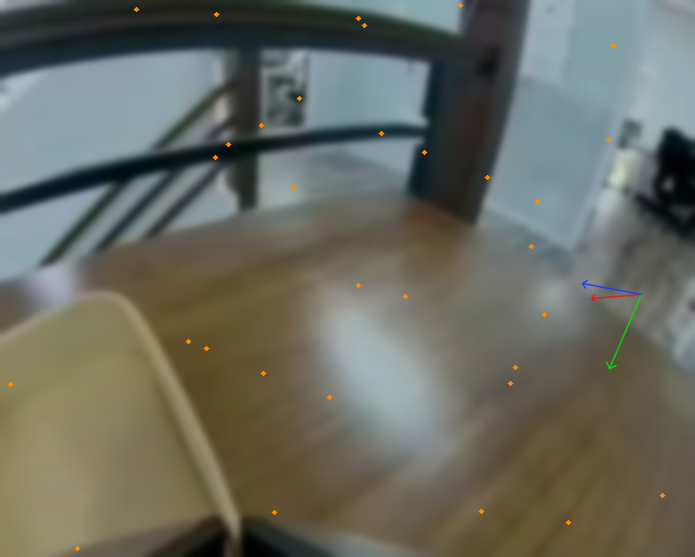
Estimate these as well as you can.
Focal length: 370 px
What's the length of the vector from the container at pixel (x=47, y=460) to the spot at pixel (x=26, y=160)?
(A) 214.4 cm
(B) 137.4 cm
A
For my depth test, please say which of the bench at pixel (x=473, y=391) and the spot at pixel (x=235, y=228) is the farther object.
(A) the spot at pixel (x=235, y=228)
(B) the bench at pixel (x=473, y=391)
A
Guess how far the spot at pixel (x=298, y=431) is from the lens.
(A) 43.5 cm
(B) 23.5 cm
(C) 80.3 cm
B
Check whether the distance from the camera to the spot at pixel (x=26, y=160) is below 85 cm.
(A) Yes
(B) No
B
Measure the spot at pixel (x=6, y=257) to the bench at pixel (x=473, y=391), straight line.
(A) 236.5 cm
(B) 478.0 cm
A
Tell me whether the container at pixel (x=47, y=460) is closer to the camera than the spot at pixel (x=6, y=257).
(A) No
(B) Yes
B
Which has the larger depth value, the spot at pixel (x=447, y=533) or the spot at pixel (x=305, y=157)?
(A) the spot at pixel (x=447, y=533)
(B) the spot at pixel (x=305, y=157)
B
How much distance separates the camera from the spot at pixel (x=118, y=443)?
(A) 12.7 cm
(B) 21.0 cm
A
